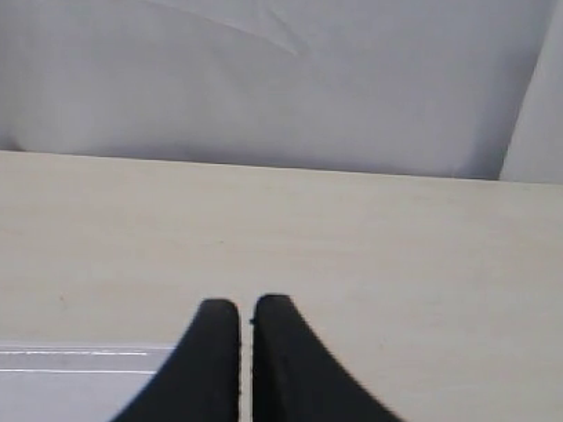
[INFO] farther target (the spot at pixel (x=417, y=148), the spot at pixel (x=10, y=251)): the spot at pixel (x=417, y=148)
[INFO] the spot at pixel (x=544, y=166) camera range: 698 millimetres
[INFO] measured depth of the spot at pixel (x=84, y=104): 660 millimetres
